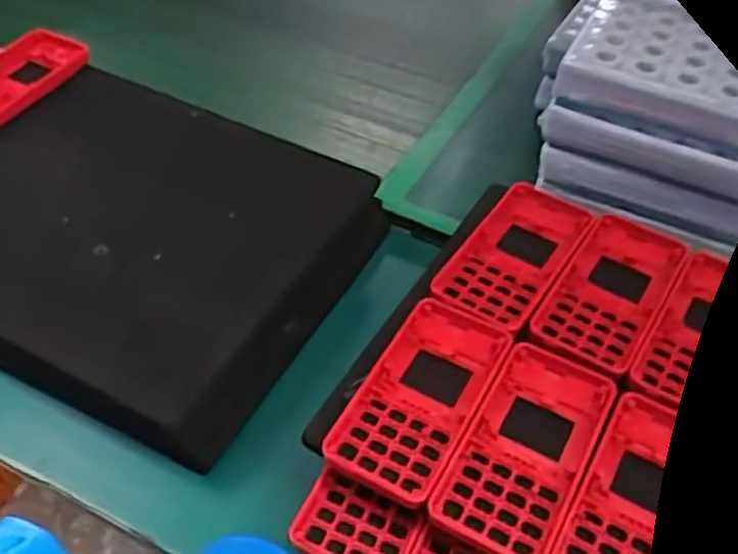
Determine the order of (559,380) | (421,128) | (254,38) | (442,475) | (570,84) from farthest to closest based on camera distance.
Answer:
(254,38) → (421,128) → (570,84) → (559,380) → (442,475)

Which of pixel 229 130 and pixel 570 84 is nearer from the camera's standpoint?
pixel 570 84

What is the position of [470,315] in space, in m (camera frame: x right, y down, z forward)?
(0.063, 0.024, 0.468)

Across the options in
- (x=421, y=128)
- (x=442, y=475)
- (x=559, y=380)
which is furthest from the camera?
(x=421, y=128)

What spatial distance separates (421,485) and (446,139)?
363mm

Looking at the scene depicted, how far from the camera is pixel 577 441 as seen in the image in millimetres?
415

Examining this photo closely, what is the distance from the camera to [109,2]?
84.6cm

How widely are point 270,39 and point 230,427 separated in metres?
0.447

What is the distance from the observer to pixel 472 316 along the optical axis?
46.7cm

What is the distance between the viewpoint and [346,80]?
2.410ft

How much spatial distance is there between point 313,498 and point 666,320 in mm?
237

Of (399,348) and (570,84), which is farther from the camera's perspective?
(570,84)

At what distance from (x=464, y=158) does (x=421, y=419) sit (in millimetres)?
295

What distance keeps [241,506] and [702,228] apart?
0.362 meters

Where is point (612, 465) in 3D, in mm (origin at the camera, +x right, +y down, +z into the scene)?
(130, 101, 405)

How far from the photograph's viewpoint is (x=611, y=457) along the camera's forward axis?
0.407 m

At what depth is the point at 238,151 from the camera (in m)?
0.582

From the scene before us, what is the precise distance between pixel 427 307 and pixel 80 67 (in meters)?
0.385

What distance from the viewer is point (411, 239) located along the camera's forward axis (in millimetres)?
606

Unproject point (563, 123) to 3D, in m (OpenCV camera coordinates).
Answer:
(0.136, -0.108, 0.530)

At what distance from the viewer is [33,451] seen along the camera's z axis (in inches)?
19.08

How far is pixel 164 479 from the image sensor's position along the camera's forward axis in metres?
0.466

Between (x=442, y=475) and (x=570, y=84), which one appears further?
(x=570, y=84)
